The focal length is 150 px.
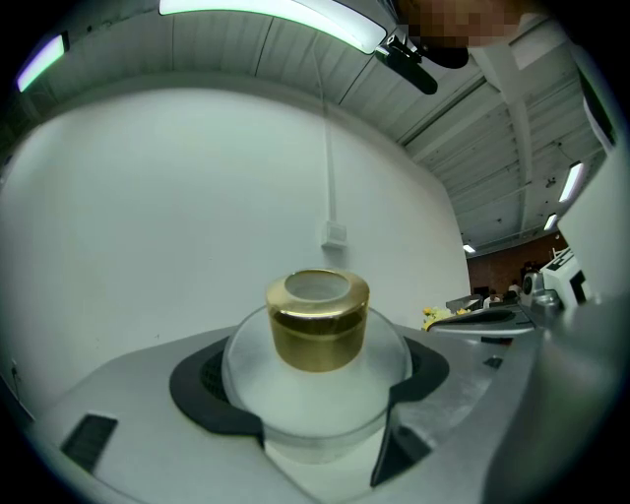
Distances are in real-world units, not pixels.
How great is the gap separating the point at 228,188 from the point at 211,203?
0.250ft

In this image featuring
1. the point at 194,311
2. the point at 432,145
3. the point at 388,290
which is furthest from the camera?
the point at 432,145

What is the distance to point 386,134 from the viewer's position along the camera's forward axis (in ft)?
3.643

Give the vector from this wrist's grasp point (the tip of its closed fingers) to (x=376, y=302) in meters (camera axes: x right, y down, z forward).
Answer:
(0.239, 0.152, 0.450)

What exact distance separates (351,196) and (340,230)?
0.237 meters

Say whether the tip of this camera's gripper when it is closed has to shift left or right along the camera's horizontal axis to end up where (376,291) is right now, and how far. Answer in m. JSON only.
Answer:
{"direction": "right", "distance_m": 0.242}

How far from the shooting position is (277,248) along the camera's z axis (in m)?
0.446

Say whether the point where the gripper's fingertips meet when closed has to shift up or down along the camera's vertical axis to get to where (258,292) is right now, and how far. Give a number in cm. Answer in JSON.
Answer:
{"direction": "down", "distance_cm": 6.1}

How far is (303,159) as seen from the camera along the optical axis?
0.579 metres

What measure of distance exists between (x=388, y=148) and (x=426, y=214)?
62.7 cm

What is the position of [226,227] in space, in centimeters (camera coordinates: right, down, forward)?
(-25.9, -7.1, 39.5)

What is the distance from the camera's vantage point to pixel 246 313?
0.366 metres

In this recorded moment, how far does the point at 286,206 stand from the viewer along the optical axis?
494mm

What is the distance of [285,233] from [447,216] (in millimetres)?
1774

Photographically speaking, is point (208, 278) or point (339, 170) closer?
point (208, 278)

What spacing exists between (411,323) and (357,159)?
36.58 inches

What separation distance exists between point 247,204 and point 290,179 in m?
0.196

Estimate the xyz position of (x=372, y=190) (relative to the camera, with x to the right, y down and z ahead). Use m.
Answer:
(0.303, -0.329, 0.727)

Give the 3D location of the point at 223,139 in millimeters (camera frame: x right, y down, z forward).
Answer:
(-361, -446, 447)

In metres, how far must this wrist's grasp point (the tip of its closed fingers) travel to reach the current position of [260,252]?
0.359

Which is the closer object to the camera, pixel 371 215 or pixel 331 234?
pixel 331 234

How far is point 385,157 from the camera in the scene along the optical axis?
3.045 ft

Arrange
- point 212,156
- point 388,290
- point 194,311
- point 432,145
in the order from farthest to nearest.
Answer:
point 432,145 → point 388,290 → point 212,156 → point 194,311

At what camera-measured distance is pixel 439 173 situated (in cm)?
152.1

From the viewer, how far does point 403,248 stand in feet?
2.378

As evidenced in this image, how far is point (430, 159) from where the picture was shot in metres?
1.366

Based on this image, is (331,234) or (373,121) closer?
(331,234)
